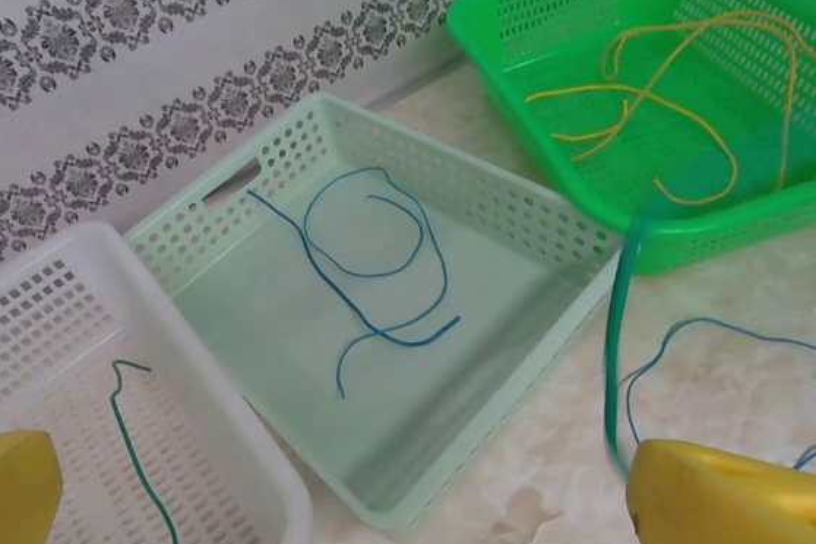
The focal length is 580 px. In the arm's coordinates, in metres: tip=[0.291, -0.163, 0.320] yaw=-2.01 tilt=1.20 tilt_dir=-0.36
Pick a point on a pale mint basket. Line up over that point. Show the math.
Pale mint basket: at (531, 265)
Going straight down, the gripper lands: below the picture
Offset right in the picture ≈ 0.098 m
Offset up in the picture ≈ 0.277 m
Picture right, in the arm's axes = (cos(yaw), sin(yaw)) = (cos(-2.01), sin(-2.01)) = (-0.425, -0.905)
Picture up, in the arm's axes = (-sin(yaw), cos(yaw)) = (0.905, -0.425)
Move = offset right × picture right + offset up × picture up = 0.098 × (-0.425, -0.905) + 0.277 × (0.905, -0.425) = (0.209, -0.206) m
Target = tip + move = (0.291, -0.163) + (0.209, -0.206) = (0.500, -0.369) m
Distance to move = √(0.209² + (-0.206)²) = 0.293 m
Lined up already (within 0.02 m)? 0.293 ≥ 0.02, so no
